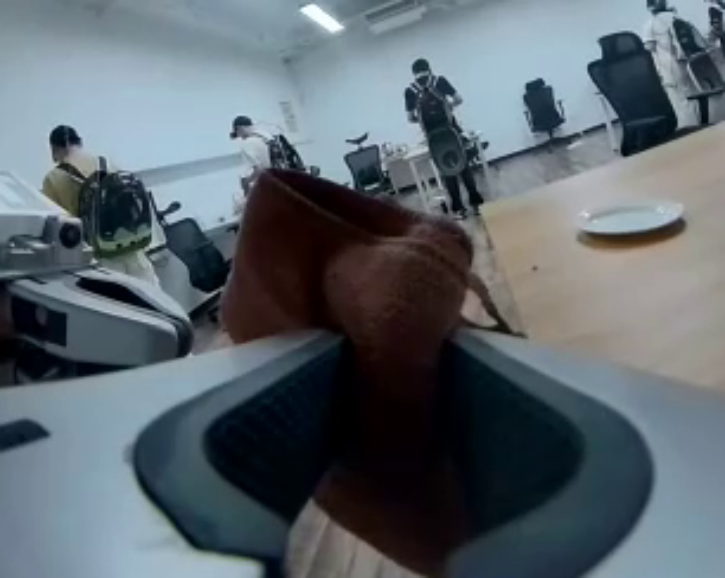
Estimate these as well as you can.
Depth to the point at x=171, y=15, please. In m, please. The point at x=171, y=15 sits about 2.93 m away.
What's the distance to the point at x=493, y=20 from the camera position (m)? About 4.12 m.
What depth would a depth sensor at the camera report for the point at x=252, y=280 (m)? The camera is 0.13 m from the point at x=252, y=280.
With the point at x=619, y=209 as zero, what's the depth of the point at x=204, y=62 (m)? I'd say 3.03 m.
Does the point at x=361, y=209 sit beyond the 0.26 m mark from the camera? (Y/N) N
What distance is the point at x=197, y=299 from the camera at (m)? Around 3.07 m.
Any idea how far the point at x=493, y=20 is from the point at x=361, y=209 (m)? approx 5.95 m
